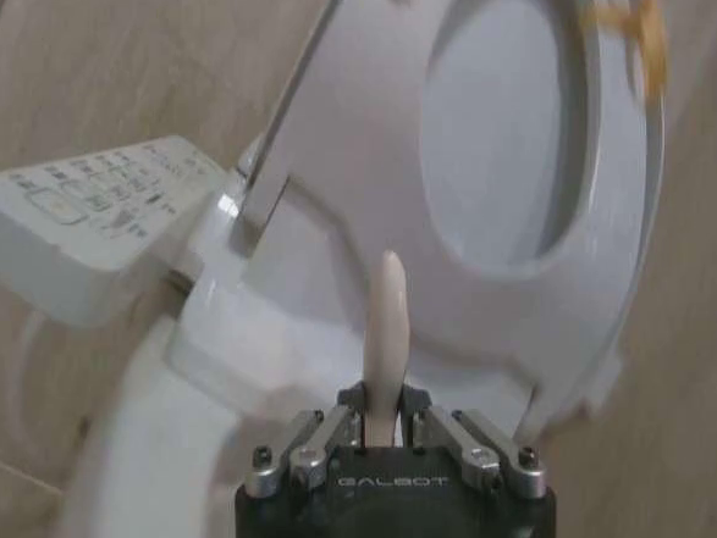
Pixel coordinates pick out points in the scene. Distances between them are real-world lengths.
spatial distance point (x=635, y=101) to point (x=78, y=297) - 0.55 metres
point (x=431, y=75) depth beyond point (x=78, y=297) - 0.23 metres
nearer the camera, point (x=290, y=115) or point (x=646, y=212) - point (x=290, y=115)
